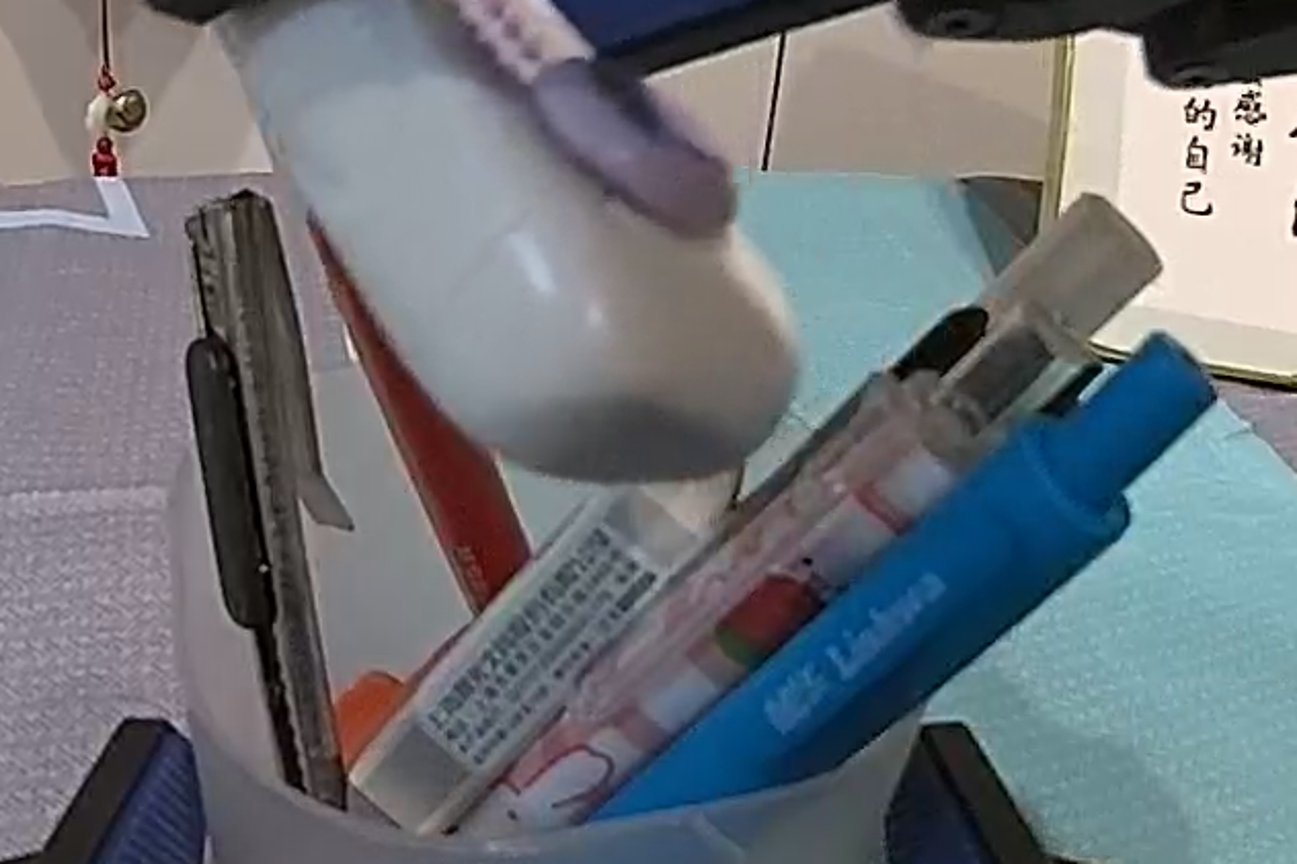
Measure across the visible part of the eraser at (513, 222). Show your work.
Real size ≈ 2.2 cm
Opposite edges: (373, 316), (679, 112)
Size in pixels = √((679 - 373)² + (316 - 112)²) = 368 px
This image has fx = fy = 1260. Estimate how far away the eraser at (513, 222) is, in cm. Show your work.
Depth = focal length · real size / size in pixels = 1260 · 2.2 / 368 = 7.5 cm
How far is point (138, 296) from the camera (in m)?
0.347
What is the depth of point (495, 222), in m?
0.070
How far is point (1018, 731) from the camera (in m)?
0.226
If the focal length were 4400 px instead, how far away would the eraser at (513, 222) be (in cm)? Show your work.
Depth = focal length · real size / size in pixels = 4400 · 2.2 / 368 = 26.3 cm
